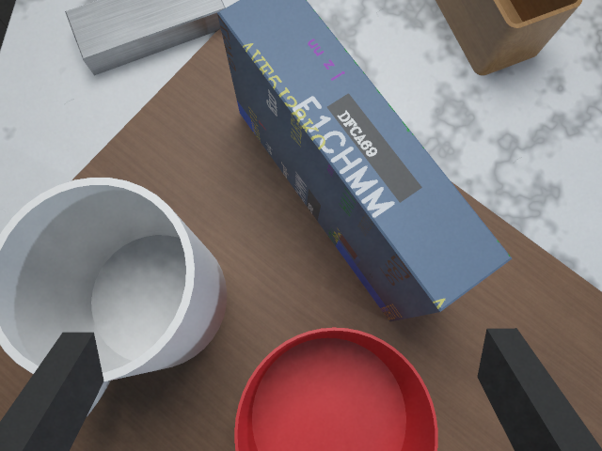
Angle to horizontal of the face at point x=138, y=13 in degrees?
0°
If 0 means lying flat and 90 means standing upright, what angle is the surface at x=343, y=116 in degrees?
0°
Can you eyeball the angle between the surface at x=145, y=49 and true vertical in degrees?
0°
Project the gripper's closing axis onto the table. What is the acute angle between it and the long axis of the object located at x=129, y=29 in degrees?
23°
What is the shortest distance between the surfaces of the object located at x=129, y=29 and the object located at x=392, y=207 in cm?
5.5 centimetres
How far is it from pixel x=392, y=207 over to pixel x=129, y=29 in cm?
20.5 centimetres
